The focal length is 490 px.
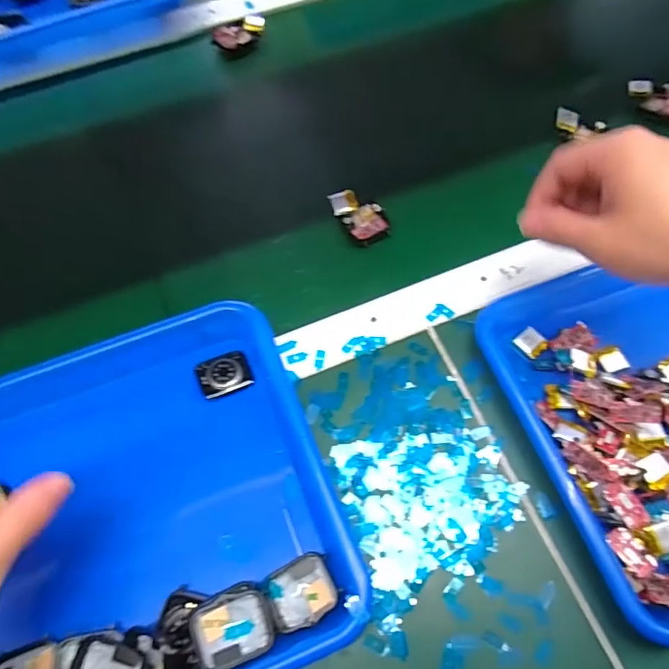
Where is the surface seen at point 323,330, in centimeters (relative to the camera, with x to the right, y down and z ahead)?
(-0.7, 0.1, 39.3)

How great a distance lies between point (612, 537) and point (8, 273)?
524 millimetres

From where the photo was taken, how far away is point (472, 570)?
296 millimetres

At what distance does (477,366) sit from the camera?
0.37 m

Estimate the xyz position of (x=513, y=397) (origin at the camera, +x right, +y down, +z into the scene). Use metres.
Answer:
(0.125, 0.045, 0.329)

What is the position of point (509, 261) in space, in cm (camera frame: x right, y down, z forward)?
(14.8, -5.8, 41.3)

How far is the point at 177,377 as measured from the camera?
1.303ft

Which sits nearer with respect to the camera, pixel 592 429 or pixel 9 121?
pixel 592 429

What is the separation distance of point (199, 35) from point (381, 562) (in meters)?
0.59

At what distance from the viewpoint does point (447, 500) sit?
1.054ft

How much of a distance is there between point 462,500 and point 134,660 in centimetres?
22.3

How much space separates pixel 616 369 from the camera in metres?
0.35

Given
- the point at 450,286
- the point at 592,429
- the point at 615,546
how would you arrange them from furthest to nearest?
1. the point at 450,286
2. the point at 592,429
3. the point at 615,546

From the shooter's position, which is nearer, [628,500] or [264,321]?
[628,500]

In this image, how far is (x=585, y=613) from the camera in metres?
0.28

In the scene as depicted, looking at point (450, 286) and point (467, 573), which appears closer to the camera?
point (467, 573)

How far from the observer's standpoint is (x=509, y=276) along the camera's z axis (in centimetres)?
40.4

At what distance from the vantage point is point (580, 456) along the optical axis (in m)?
0.30

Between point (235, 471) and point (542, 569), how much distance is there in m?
0.27

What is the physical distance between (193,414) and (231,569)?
147 millimetres

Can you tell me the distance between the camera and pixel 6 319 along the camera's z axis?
0.46 meters

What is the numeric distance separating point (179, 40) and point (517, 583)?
2.119 feet

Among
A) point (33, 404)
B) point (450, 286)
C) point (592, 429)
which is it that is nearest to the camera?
point (592, 429)
